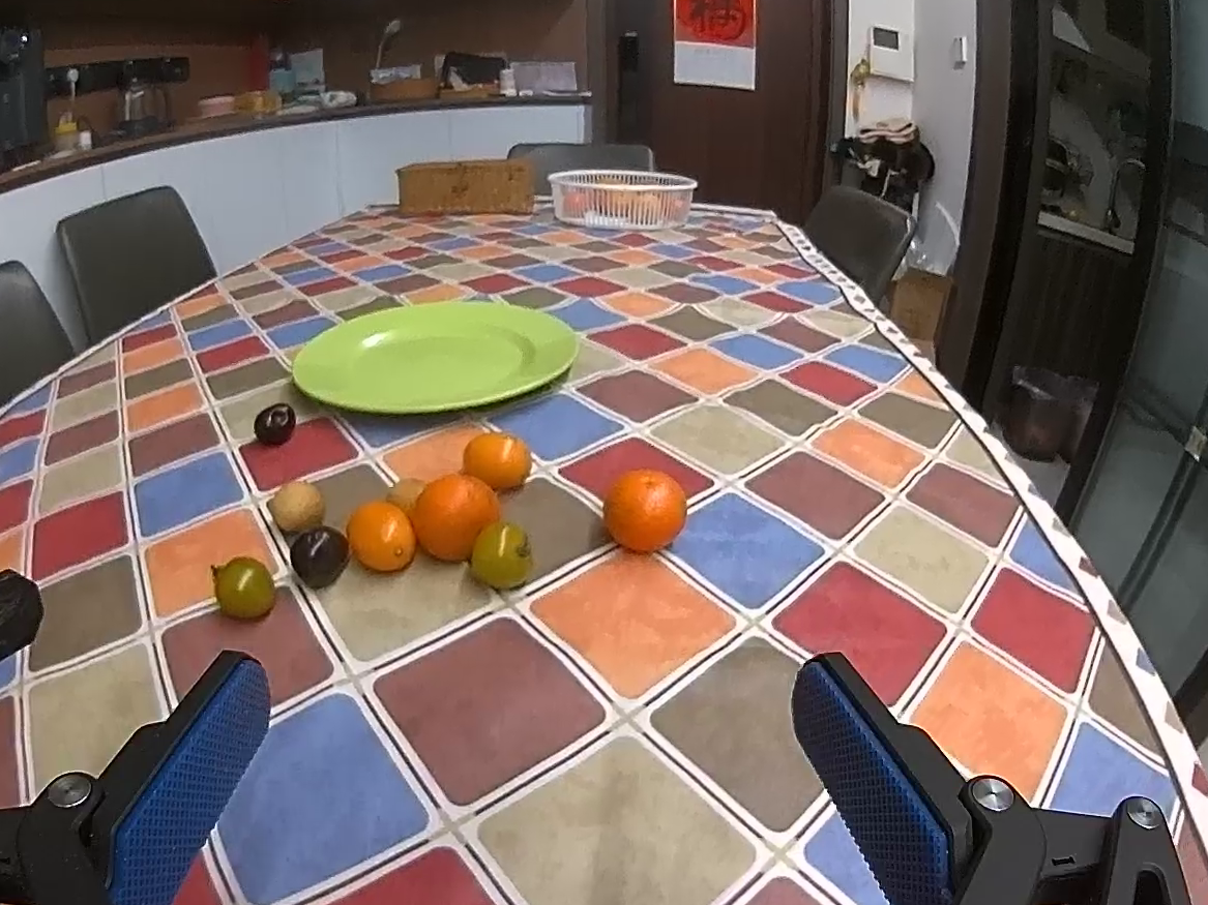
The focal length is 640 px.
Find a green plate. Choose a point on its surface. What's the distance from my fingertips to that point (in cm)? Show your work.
Where the fingertips would meet: pixel (537, 641), depth ≈ 12.9 cm
Green plate: pixel (415, 357), depth ≈ 50.4 cm
Forward = object depth - fingertip depth = 50.4 - 12.9 = 37.5 cm
Right of the fingertips ≈ -9.5 cm
Down from the fingertips ≈ -12.4 cm
Total distance = √(forward² + right² + down²) = √(37.5² + (-9.5)² + (-12.4)²) = 40.6 cm
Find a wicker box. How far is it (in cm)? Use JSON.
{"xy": [478, 184], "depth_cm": 110.2}
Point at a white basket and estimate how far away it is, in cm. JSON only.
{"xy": [599, 199], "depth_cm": 97.2}
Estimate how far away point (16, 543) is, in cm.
30.2
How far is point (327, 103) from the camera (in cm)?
203.2
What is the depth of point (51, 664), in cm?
22.7
